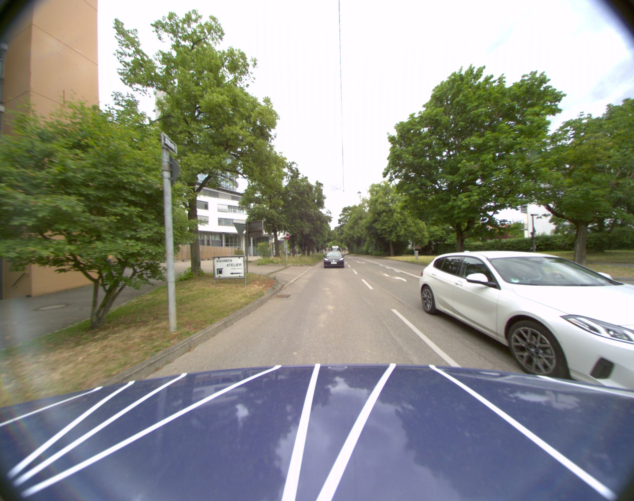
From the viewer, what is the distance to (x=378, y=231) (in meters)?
36.2

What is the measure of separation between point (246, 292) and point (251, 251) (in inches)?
2407

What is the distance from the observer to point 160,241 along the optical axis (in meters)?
3.90

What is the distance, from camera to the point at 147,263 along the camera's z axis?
3.93 m

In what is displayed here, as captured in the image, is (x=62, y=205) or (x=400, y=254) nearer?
(x=62, y=205)

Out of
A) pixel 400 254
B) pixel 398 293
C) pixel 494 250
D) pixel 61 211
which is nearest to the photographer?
pixel 61 211

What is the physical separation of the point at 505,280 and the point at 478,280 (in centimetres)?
123

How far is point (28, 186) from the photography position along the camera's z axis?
9.41ft

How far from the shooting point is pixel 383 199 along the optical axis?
35.6 metres

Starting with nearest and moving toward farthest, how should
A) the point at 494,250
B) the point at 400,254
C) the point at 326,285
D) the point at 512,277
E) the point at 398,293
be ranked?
1. the point at 512,277
2. the point at 398,293
3. the point at 326,285
4. the point at 494,250
5. the point at 400,254

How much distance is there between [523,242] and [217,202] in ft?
197

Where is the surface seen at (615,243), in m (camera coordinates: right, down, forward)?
(32.98, -1.01, 24.74)

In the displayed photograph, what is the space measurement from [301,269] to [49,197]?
16.5 meters

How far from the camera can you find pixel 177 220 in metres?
3.91

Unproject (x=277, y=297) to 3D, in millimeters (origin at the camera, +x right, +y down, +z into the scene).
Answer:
(-1438, 1600, 7947)

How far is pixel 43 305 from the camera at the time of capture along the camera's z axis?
24.1 ft

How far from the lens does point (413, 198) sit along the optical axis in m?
19.4

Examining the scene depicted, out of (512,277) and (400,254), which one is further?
(400,254)

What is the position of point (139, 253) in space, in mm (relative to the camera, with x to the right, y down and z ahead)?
(-3188, 3, 3962)

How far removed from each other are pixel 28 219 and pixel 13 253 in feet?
2.13

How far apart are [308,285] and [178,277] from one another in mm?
5774

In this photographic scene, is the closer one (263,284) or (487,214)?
(263,284)

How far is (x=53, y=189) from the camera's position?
3.02 meters
